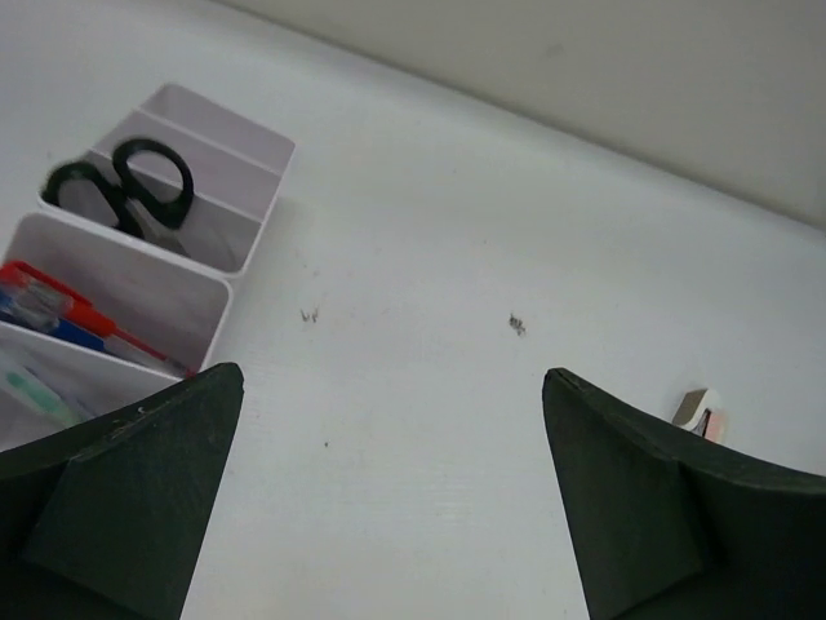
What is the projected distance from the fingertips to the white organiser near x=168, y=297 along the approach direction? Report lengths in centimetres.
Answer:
Approximately 8.8cm.
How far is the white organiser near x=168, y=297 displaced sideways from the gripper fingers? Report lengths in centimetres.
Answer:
Just about 11.7cm to the left.
